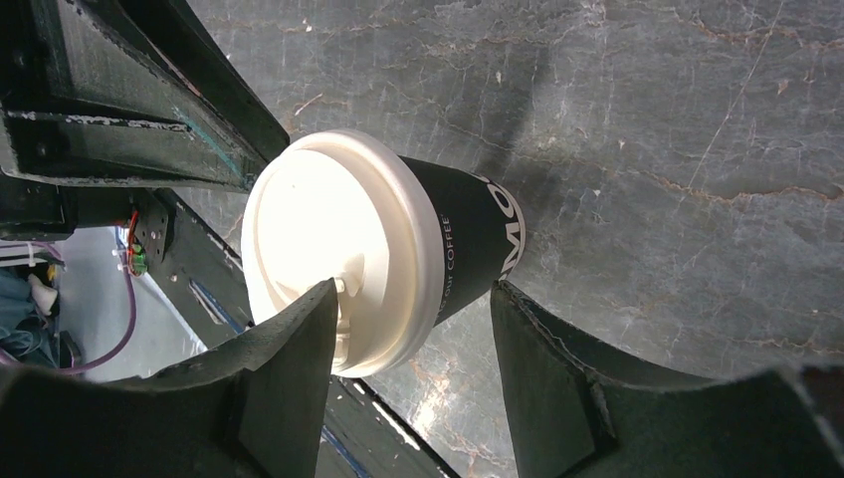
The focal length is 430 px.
* **the smooth white plastic lid at x=341, y=223 lateral offset from the jaws:** 2.3 cm left.
* **the smooth white plastic lid at x=341, y=223 forward separation from the fingertips along the gripper's pointing direction:** 0.9 cm.
